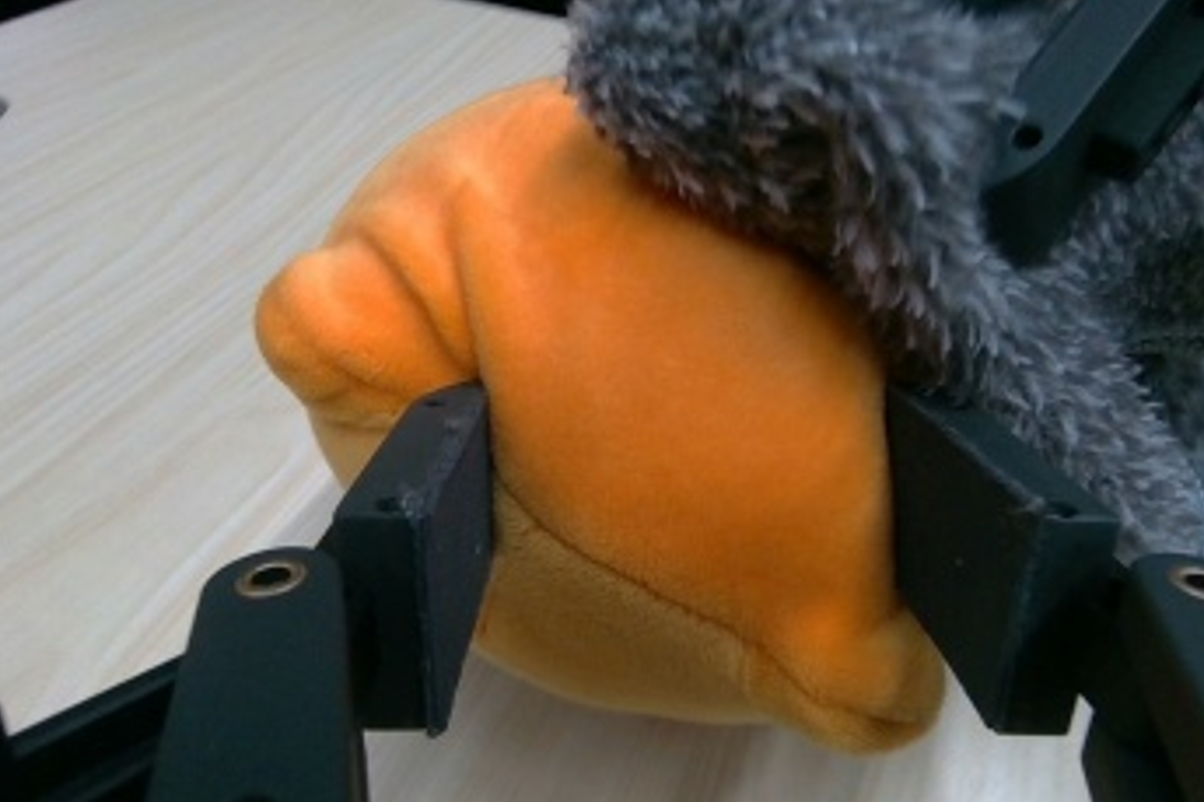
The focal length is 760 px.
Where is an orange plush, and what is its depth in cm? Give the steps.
Position in the image: (694, 604)
Endpoints: (397, 151), (884, 748)
Apparent span = √((884 − 397)² + (748 − 151)²) = 770 px
Physical span ≈ 9.6 cm
Depth = focal length × physical span ÷ apparent span = 760 × 9.6 ÷ 770 = 9.5 cm
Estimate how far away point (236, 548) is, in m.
0.199
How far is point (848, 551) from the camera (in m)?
0.083
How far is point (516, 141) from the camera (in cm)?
9.7
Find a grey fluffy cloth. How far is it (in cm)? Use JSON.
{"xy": [796, 96], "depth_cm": 8.3}
